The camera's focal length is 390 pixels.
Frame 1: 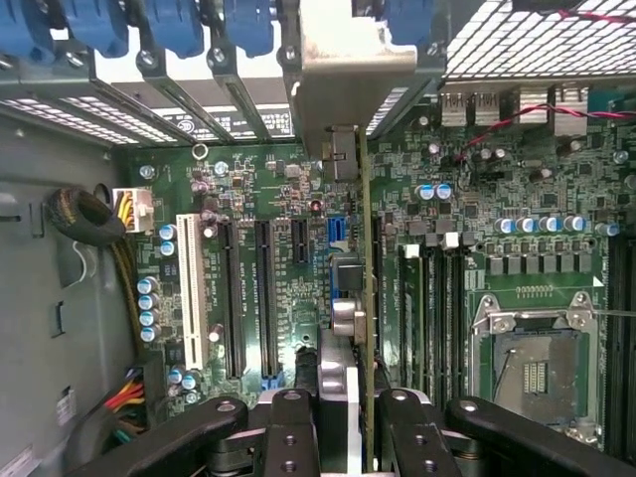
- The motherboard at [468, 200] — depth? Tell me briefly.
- It's 8.8 in away.
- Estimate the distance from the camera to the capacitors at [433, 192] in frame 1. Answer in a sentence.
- The camera is 8.5 in from the capacitors at [433, 192] in frame 1.
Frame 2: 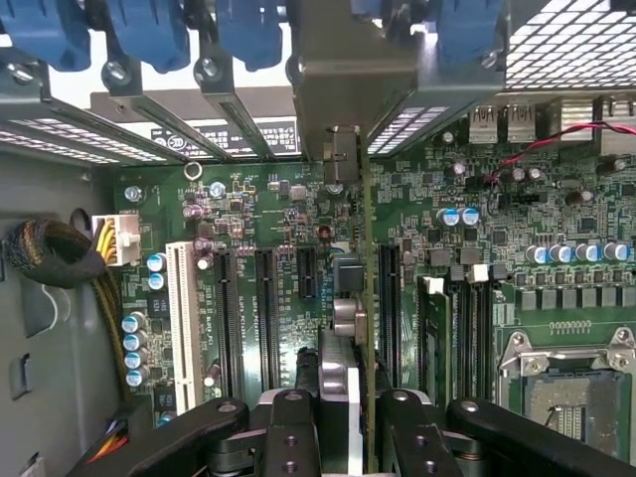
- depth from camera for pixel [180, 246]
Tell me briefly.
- The depth is 7.2 in.
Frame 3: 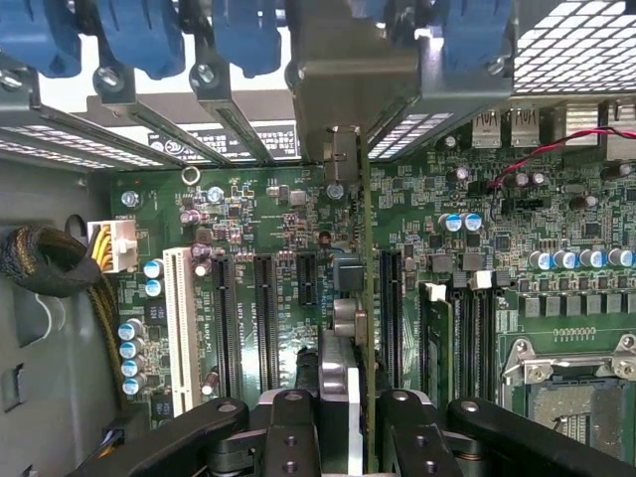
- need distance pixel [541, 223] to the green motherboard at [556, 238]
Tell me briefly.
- Roughly 0.5 in in a straight line.
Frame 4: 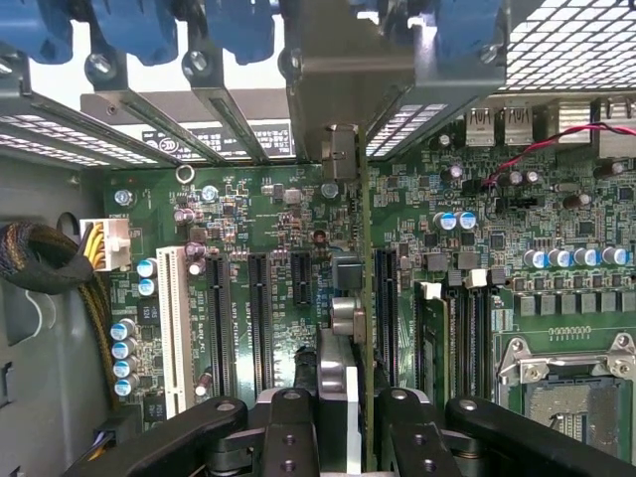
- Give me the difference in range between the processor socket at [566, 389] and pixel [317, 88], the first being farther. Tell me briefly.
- That's about 4.2 in.
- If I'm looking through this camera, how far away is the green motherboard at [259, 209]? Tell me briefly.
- About 7.5 in.
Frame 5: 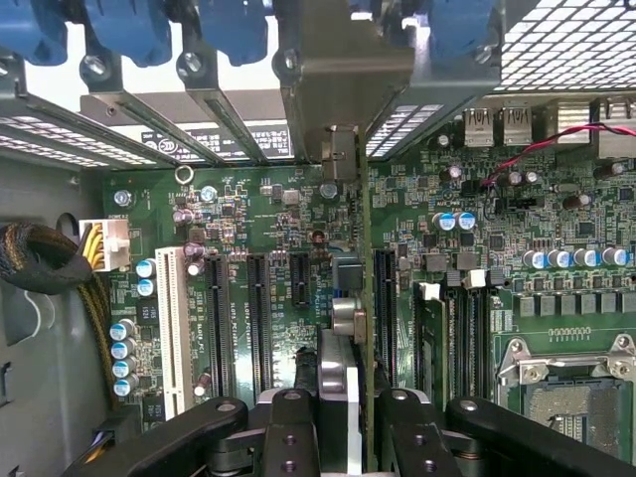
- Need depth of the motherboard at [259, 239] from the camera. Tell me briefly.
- Roughly 7.5 in from the viewpoint.
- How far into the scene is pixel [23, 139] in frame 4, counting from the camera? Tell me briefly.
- It's roughly 4.7 in from the lens.
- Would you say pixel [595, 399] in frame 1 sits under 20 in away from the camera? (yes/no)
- Yes
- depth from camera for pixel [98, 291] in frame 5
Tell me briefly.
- 7.2 in.
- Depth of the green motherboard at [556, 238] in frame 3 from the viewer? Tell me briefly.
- Close to 7.7 in.
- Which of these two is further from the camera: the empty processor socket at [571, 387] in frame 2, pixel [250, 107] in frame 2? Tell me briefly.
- The empty processor socket at [571, 387] in frame 2 is farther.
